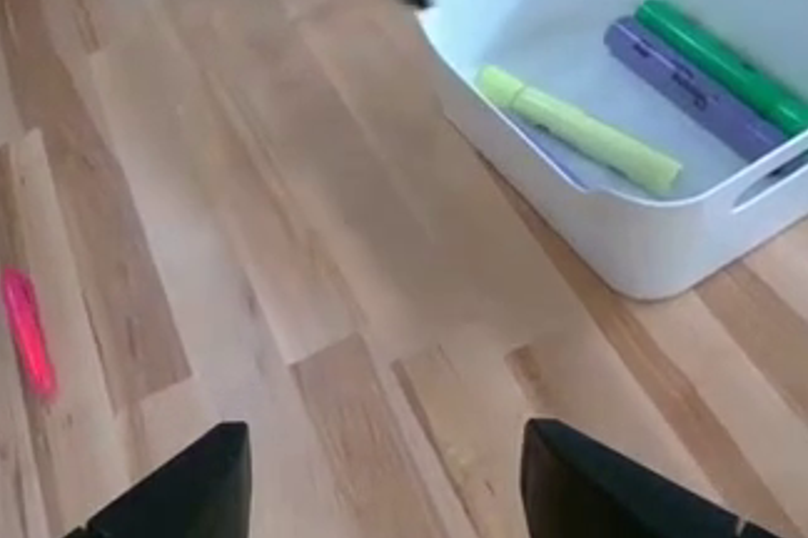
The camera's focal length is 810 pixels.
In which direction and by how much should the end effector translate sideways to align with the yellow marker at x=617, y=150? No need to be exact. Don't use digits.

thirteen centimetres to the right

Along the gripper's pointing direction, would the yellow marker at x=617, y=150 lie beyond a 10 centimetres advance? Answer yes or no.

yes

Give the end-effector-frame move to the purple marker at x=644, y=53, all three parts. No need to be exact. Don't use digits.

fifteen centimetres to the right / four centimetres up / thirty-three centimetres forward

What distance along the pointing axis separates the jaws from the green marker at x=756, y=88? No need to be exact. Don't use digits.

twenty-nine centimetres

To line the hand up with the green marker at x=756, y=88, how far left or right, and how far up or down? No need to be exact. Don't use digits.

nineteen centimetres to the right / two centimetres up

